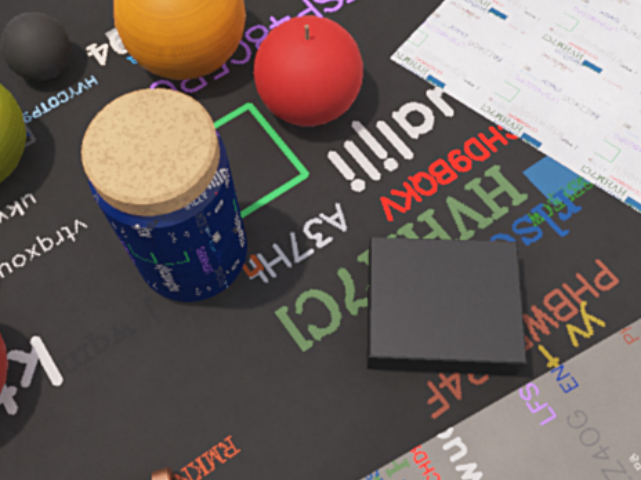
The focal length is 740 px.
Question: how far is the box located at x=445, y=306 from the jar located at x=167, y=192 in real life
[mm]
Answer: Around 161 mm.

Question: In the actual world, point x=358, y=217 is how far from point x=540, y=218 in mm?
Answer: Around 105 mm.

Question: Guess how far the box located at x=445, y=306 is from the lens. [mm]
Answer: Around 387 mm.

